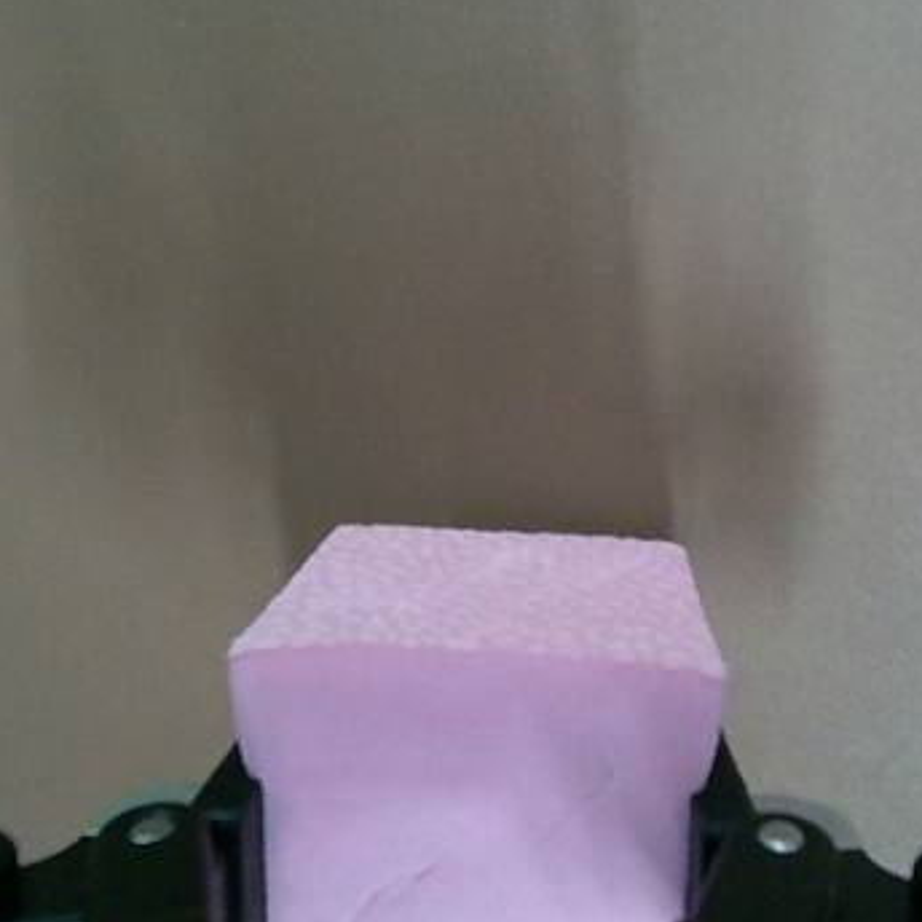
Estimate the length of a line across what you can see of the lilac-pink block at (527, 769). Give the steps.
Physical span ~ 5.4 cm
Endpoints: (250, 769), (706, 769)
Span in the image = 706 - 250 = 456 px
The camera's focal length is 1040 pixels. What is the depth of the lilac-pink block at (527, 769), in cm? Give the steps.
Distance from the camera = focal length * physical span / span in the image = 1040 * 5.4 / 456 = 12.3 cm
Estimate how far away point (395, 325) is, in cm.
18.9
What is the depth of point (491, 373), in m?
0.186
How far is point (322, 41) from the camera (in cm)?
18.5
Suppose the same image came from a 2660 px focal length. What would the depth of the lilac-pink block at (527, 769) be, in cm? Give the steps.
Distance from the camera = focal length * physical span / span in the image = 2660 * 5.4 / 456 = 31.5 cm
